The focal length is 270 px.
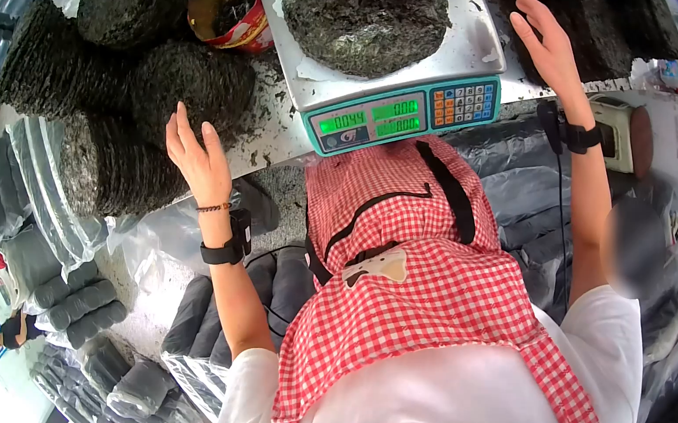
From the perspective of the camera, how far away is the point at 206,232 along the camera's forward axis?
0.321 metres

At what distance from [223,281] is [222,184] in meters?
0.130

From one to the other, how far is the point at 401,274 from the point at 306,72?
285mm

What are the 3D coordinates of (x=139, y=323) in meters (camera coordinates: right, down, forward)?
(-2.025, 1.138, 2.003)

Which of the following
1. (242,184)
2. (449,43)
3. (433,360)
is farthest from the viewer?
(242,184)

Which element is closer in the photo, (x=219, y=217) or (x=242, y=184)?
(x=219, y=217)

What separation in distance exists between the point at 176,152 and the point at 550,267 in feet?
3.406

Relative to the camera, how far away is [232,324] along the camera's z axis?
33.0 centimetres

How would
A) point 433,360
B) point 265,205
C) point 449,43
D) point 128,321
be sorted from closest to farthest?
point 433,360, point 449,43, point 265,205, point 128,321

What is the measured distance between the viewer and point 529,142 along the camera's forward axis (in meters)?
1.007

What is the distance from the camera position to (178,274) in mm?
1653

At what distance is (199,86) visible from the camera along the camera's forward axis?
14.12 inches

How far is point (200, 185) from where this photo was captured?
12.25 inches

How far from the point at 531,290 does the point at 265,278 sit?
123.5cm

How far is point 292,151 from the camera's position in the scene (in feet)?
2.009

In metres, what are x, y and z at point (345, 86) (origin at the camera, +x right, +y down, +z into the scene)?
(0.009, -0.169, 0.336)

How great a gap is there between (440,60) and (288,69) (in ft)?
0.698

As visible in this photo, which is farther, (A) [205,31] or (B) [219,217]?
(A) [205,31]

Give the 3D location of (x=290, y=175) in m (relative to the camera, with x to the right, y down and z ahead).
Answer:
(-0.246, -0.181, 1.347)

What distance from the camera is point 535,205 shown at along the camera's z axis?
43.86 inches

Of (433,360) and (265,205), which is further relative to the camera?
(265,205)

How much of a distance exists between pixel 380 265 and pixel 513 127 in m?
1.161

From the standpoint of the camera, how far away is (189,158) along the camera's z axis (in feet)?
0.988
